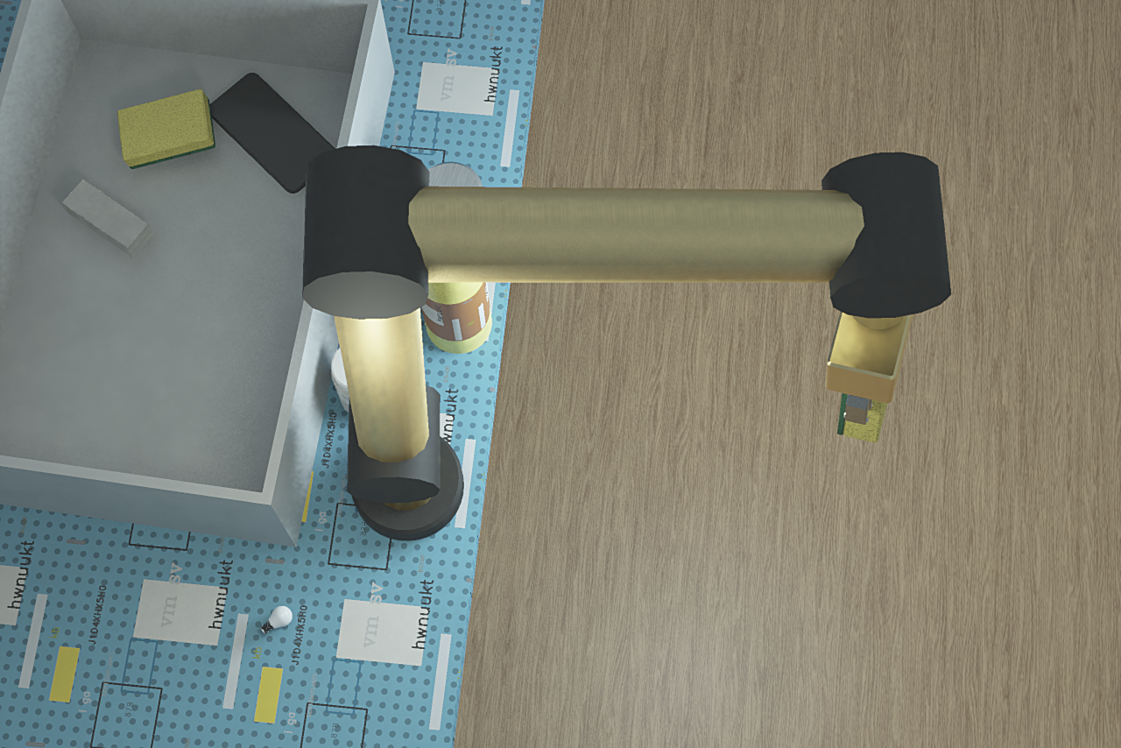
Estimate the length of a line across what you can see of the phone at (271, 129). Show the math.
True size ≈ 7.7 cm
Endpoints: (248, 154), (292, 109)
Size in the image = √((292 - 248)² + (154 - 109)²) = 63 px
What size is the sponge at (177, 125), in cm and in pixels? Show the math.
True size ≈ 11.2 cm
Endpoints: (121, 140), (211, 117)
Size in the image = √((211 - 121)² + (140 - 117)²) = 93 px
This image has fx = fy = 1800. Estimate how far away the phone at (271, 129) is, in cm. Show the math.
Distance from the camera = focal length × true size / size in the image = 1800 × 7.7 / 63 = 220.0 cm
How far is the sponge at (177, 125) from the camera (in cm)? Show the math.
Distance from the camera = focal length × true size / size in the image = 1800 × 11.2 / 93 = 216.8 cm
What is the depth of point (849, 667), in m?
2.835
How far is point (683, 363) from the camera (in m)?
3.013
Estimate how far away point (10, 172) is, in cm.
204.0
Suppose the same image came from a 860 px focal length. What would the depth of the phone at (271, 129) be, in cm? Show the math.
Distance from the camera = focal length × true size / size in the image = 860 × 7.7 / 63 = 105.1 cm
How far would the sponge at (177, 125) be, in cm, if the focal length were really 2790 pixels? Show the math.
Distance from the camera = focal length × true size / size in the image = 2790 × 11.2 / 93 = 336.0 cm
